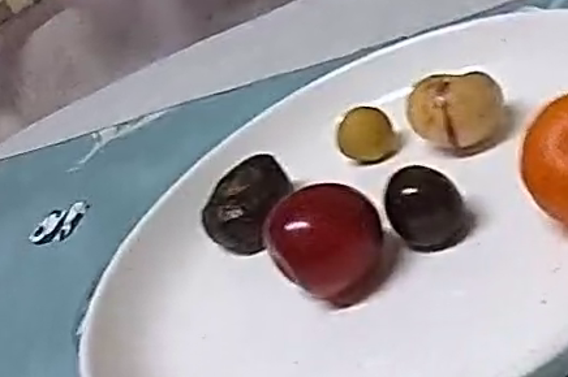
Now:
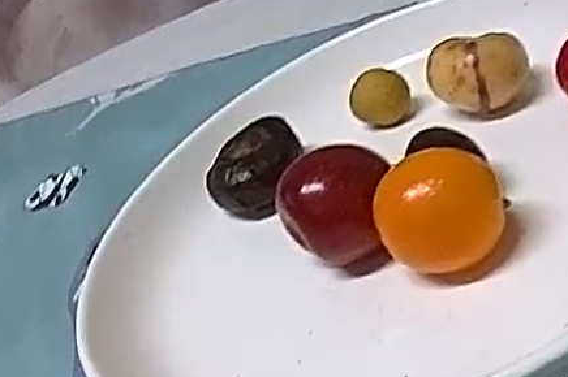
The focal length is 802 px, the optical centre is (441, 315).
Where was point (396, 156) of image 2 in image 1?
[377, 193]
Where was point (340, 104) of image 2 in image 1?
[327, 141]
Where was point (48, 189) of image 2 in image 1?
[52, 224]
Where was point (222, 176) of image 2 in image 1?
[215, 213]
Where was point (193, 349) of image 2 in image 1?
out of view
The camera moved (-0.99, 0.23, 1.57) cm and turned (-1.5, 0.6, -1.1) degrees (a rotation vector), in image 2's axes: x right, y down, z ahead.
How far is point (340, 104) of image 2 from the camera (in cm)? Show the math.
Match in image 1: (327, 141)
Lens distortion: too large to triangulate
Estimated depth ≈ 35.9 cm
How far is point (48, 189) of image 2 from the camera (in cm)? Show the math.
Match in image 1: (52, 224)
Lens distortion: too large to triangulate
Estimated depth ≈ 46.4 cm
